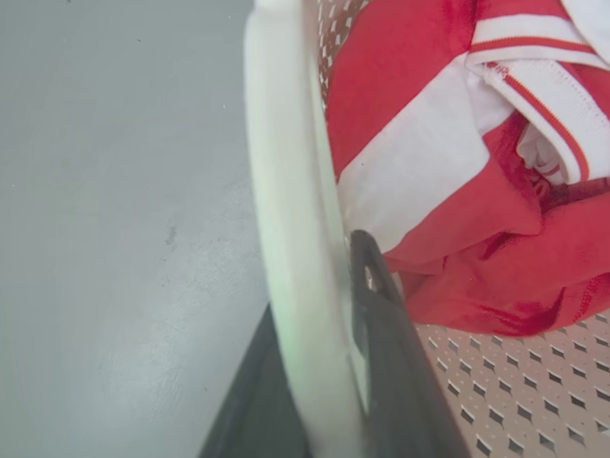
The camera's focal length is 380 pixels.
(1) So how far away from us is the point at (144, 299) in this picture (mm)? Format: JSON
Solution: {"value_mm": 409}
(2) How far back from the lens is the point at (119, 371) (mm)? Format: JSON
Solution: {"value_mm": 404}
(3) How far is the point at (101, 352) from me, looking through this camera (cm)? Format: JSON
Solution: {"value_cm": 40.6}
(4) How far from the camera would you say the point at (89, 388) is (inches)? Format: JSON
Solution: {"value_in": 15.9}
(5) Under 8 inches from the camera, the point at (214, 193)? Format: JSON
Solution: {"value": false}
